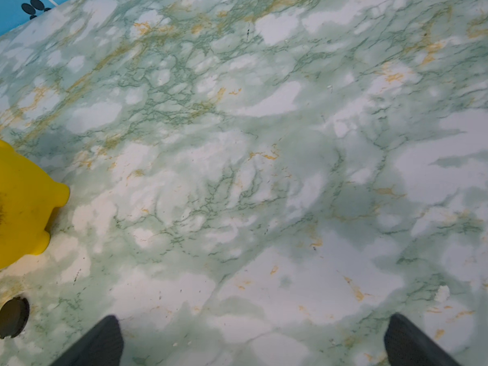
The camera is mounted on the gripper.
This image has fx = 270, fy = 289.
How far forward until the jaws are level with the black disc near column 13, row 315? A rough figure will do. Spell it out. one hundred fifteen millimetres
Left or right of the gripper: the black disc near column 13, row 315? left
